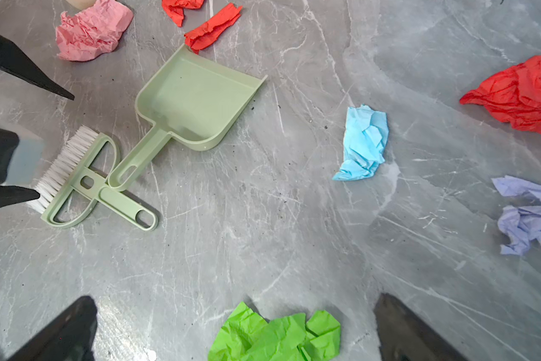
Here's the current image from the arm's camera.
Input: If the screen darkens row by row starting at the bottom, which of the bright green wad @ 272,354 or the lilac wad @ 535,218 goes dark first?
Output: The bright green wad.
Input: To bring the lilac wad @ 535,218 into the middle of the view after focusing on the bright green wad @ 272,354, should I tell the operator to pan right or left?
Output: Right.
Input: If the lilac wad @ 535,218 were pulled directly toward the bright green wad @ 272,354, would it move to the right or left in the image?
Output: Left.
